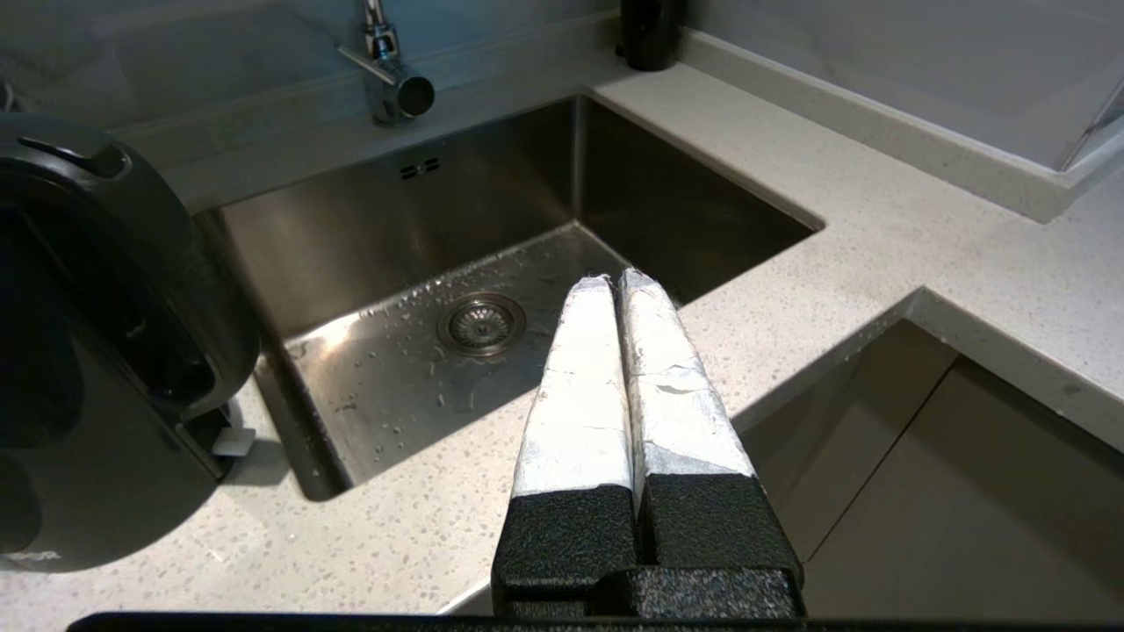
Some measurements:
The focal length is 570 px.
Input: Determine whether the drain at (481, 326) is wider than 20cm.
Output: No.
